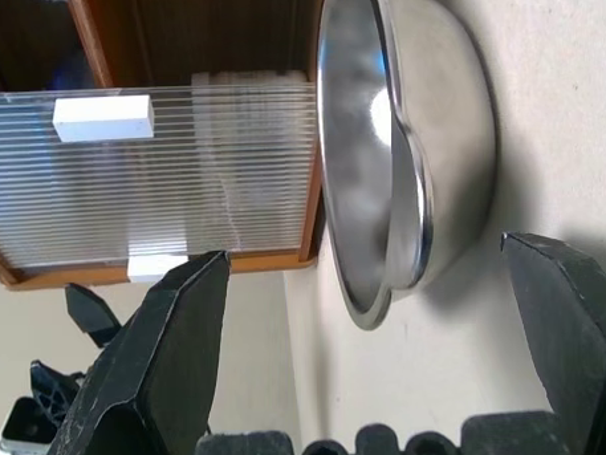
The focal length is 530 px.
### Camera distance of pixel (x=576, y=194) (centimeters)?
It's roughly 12.8 centimeters from the lens.

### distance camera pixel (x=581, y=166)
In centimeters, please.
Pixel (x=581, y=166) sits about 12.5 centimeters away.

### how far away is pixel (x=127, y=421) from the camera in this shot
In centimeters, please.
About 6.7 centimeters.

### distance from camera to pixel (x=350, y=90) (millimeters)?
248 millimeters or so.

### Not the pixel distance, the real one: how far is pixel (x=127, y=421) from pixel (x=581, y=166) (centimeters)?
They're about 11.4 centimeters apart.

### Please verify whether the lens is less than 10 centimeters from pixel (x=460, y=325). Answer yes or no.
no

